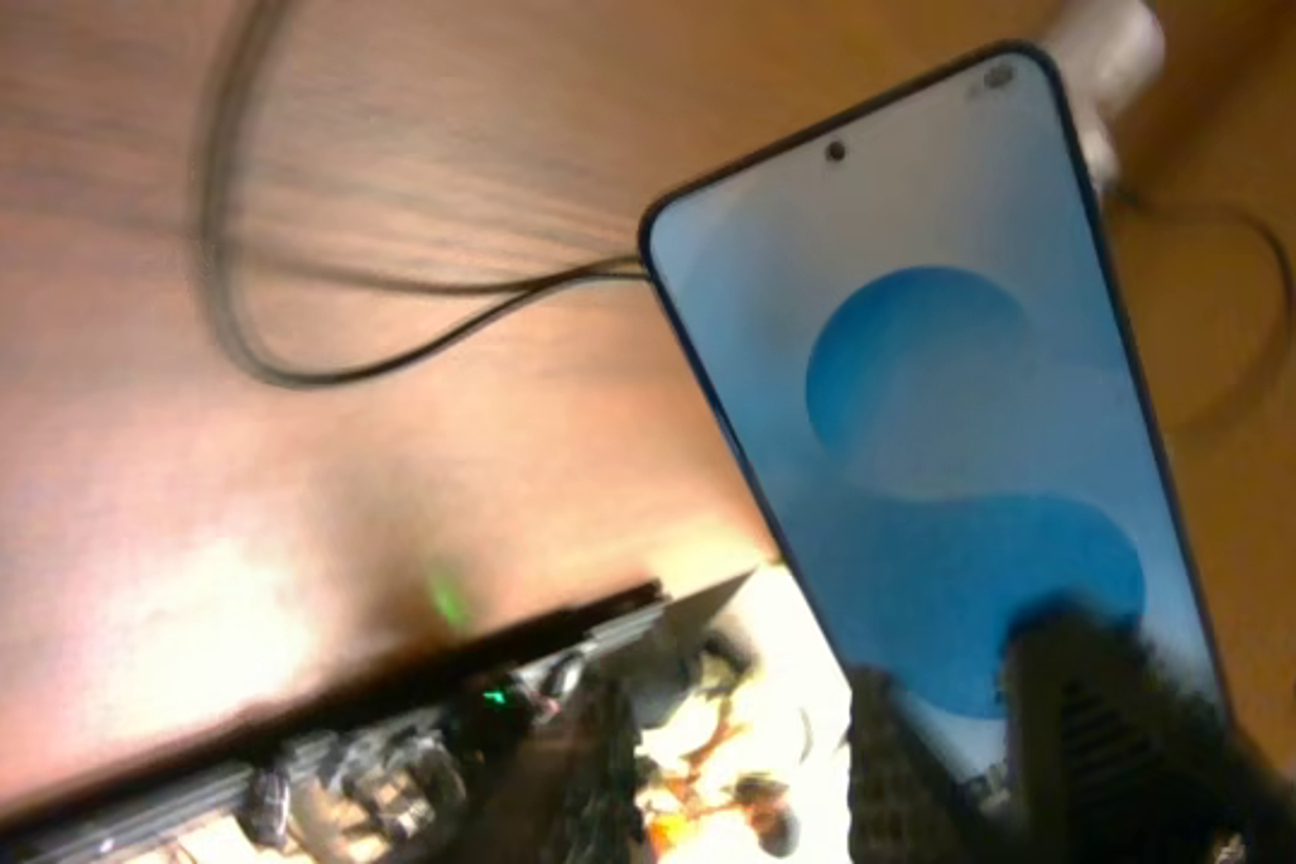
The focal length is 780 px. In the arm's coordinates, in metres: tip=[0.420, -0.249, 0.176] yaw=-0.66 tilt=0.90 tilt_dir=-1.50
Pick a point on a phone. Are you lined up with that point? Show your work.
Phone: at (879, 265)
Going straight down, the gripper lands: above the picture
Offset right in the picture ≈ 0.064 m
Offset up in the picture ≈ -0.005 m
Picture right, in the arm's axes = (cos(yaw), sin(yaw)) = (cos(-0.66), sin(-0.66)) = (0.790, -0.613)
Picture up, in the arm's axes = (-sin(yaw), cos(yaw)) = (0.613, 0.790)
Move = offset right · picture right + offset up · picture up = 0.064 · (0.790, -0.613) + (-0.005) · (0.613, 0.790) = (0.047, -0.043) m
Target = tip + move = (0.420, -0.249) + (0.047, -0.043) = (0.467, -0.292) m
Distance to move = √(0.047² + (-0.043)²) = 0.064 m
Lined up (within 0.02 m)? 0.064 ≥ 0.02, so no
